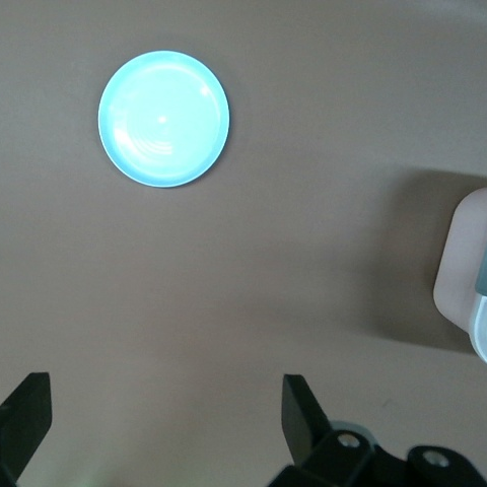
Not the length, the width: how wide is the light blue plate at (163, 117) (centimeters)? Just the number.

18

